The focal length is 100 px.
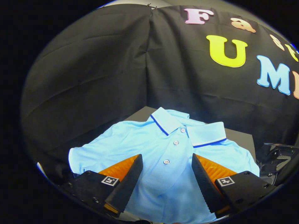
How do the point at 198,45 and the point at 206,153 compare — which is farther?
the point at 198,45

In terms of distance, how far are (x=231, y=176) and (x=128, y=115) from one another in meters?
0.812

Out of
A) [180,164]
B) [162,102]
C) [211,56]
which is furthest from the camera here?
[162,102]

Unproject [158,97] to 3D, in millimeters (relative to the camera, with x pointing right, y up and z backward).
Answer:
(73, 148, -863)

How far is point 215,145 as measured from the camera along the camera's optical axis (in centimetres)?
15.7

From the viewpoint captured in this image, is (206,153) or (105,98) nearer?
(206,153)

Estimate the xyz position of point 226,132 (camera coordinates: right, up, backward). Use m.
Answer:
(0.212, -0.066, -0.219)

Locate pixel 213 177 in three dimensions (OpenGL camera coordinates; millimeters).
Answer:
(58, -74, -64)

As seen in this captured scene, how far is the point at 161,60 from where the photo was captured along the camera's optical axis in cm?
69.8

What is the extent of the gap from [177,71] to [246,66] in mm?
550

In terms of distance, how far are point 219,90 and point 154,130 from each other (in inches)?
26.15

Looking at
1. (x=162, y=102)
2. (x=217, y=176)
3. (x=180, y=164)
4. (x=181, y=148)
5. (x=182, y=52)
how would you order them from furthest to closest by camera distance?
1. (x=162, y=102)
2. (x=182, y=52)
3. (x=181, y=148)
4. (x=180, y=164)
5. (x=217, y=176)

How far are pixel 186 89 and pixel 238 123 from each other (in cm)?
55.0

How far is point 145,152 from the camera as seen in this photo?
17.3 centimetres

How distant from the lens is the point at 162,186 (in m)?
0.105

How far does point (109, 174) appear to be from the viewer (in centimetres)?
8.2

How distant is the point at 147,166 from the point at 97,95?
0.610m

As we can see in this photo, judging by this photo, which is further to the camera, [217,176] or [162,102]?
[162,102]

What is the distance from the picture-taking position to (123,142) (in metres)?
0.207

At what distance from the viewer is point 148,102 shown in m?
0.923

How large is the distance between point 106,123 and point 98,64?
0.473 m

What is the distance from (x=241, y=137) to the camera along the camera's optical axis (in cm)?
18.9

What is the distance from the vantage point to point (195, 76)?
2.217 ft
